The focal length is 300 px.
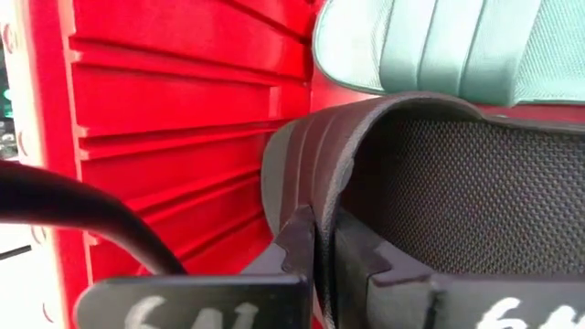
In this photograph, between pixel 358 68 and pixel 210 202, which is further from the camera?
pixel 358 68

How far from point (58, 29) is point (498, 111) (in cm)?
21.3

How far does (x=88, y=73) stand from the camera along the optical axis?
9.6 cm

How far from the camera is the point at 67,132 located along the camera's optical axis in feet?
0.312

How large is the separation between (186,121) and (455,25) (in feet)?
0.481

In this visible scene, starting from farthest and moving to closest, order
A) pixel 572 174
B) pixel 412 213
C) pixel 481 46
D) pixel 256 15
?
pixel 256 15, pixel 481 46, pixel 412 213, pixel 572 174

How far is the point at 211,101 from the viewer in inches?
5.92

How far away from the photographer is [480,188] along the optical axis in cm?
10.6

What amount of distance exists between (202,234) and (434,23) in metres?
0.170

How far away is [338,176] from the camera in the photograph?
8.4 centimetres

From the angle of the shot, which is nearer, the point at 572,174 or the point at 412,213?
the point at 572,174

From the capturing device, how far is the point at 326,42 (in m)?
0.211

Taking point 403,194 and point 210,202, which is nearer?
point 403,194

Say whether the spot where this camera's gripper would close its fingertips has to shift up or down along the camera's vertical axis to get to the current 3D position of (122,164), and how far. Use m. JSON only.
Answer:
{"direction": "up", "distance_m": 0.020}

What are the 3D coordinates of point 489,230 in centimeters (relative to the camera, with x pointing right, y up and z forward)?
(7.1, -2.3, 10.6)

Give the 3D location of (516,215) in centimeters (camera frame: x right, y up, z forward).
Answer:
(7.6, -1.6, 10.0)

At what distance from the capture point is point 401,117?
0.402ft

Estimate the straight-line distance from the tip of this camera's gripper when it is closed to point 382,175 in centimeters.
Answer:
4.0

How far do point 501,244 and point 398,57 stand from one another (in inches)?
4.61

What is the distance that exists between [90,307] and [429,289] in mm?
42

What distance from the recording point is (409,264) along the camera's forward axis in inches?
2.48

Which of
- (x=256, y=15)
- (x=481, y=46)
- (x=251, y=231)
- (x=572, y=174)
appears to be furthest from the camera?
(x=251, y=231)

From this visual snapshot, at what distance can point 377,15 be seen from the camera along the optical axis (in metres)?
0.192

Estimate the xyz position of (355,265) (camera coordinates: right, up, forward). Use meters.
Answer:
(0.014, -0.022, 0.066)

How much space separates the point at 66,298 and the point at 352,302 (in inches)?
3.94

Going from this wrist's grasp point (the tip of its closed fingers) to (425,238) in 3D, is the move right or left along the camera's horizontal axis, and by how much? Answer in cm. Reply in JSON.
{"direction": "right", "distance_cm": 4.4}

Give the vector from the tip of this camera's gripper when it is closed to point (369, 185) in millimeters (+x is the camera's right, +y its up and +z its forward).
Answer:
(24, 11, 26)
